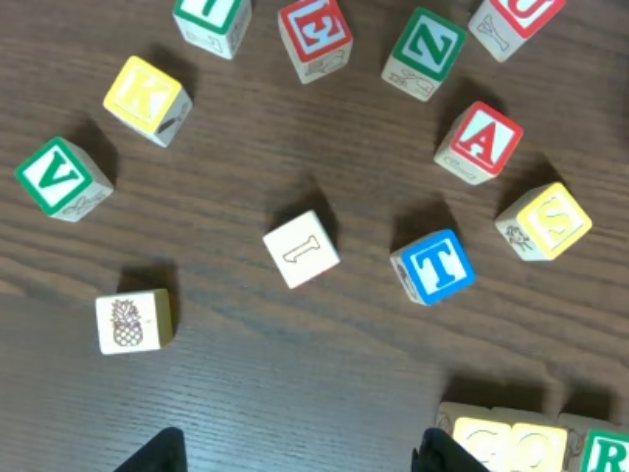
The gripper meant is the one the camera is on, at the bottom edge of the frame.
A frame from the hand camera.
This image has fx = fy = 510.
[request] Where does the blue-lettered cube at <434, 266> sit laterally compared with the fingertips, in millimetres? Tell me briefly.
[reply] Just about 70 mm right.
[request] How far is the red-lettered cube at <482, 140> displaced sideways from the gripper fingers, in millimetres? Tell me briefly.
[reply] Should be 95 mm right.
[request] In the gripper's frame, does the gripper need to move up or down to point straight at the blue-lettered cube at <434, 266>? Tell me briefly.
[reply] The gripper should go down.
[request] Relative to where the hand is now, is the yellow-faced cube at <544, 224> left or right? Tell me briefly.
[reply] Right, as far as I can tell.
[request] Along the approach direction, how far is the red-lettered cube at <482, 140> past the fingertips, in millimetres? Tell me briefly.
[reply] The red-lettered cube at <482, 140>: 191 mm.
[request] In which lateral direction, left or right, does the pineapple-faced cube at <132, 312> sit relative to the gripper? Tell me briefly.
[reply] That's left.
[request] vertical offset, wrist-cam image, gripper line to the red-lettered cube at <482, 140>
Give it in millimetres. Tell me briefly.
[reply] 23 mm up.
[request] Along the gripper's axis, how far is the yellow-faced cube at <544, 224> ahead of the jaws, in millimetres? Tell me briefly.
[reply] 173 mm or so.
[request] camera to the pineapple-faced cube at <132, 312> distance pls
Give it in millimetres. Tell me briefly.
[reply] The depth is 255 mm.
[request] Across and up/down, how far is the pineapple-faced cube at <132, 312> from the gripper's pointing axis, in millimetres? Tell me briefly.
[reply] Move the gripper 82 mm left and 55 mm down.
